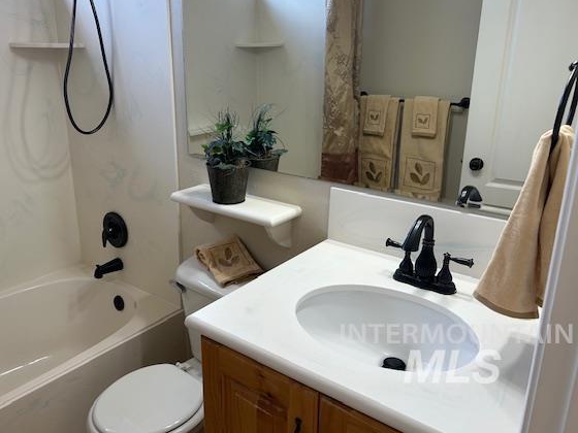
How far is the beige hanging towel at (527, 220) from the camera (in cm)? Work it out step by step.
Opposite edges: (566, 124), (503, 314)
True span ~ 36.6 cm
Span in pixels = sqrt((566 - 503)**2 + (314 - 124)**2) = 200 px
Focal length ~ 480 px
Distance from the camera = focal length * true span / span in pixels = 480 * 36.6 / 200 = 87.8 cm
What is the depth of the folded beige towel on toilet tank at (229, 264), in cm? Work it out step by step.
Opposite edges: (195, 250), (263, 271)
True span ~ 24.6 cm
Span in pixels = sqrt((263 - 195)**2 + (271 - 250)**2) = 71 px
Distance from the camera = focal length * true span / span in pixels = 480 * 24.6 / 71 = 166.3 cm
